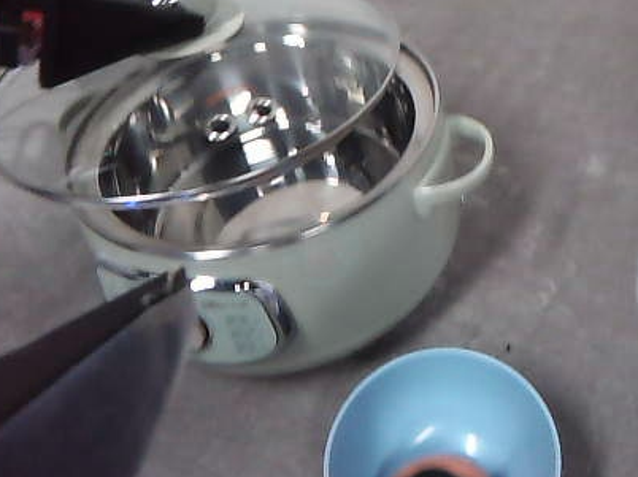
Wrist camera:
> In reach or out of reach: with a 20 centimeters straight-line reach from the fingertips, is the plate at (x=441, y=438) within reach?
nope
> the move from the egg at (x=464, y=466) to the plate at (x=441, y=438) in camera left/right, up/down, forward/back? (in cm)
left 1.2 centimeters, up 0.9 centimeters and forward 1.6 centimeters
